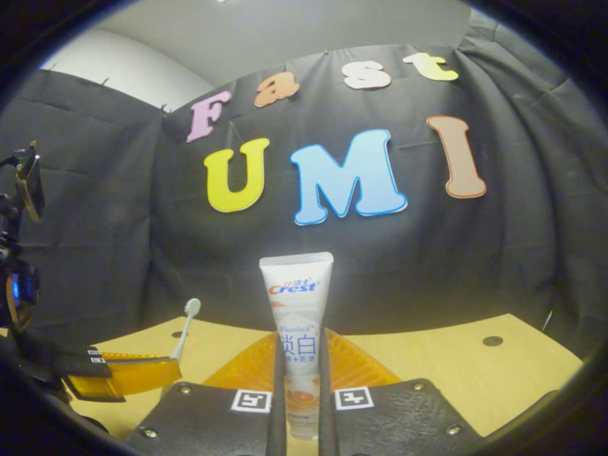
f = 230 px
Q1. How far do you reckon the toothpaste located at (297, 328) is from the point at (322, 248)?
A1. 522 mm

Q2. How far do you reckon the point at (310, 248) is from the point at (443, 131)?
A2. 619 mm

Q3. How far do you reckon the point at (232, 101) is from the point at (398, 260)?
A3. 1059 mm

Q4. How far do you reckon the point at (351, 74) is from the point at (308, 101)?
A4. 245 mm

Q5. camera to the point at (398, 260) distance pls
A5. 563 mm

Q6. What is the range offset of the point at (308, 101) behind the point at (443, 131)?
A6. 188 mm

